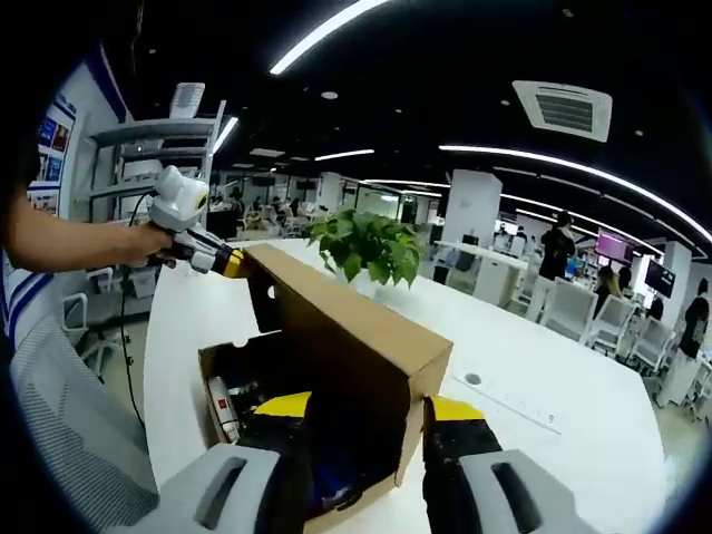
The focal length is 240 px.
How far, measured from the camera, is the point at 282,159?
5.785 m

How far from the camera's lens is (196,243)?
0.249 m

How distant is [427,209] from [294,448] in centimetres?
614.6

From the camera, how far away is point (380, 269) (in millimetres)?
663

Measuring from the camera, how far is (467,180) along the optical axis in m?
5.004

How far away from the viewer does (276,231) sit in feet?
17.121

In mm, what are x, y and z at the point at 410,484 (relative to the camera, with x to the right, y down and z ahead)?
(66, 274, 197)

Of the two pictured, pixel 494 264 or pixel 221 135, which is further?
pixel 221 135

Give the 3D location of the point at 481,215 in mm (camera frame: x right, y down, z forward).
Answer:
(2945, -1265, 4923)

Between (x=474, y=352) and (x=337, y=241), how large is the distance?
49.7 centimetres

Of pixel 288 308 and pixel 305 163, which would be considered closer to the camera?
pixel 288 308

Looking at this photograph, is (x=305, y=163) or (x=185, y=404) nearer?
(x=185, y=404)

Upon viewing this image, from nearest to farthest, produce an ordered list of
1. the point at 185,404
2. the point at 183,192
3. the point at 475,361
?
the point at 183,192 → the point at 185,404 → the point at 475,361

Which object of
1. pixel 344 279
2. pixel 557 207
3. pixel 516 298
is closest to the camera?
pixel 344 279

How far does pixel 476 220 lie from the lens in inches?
196.22

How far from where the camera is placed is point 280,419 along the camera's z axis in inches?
2.95

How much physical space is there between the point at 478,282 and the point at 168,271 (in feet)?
10.487

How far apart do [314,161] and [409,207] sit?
2.844m

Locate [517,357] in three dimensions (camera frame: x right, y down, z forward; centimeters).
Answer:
(45.2, 24.5, 51.2)

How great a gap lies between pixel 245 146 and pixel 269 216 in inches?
78.17

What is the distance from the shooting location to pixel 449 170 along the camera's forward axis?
5297mm

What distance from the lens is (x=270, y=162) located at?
18.706 ft

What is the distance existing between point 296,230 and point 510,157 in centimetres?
484.1
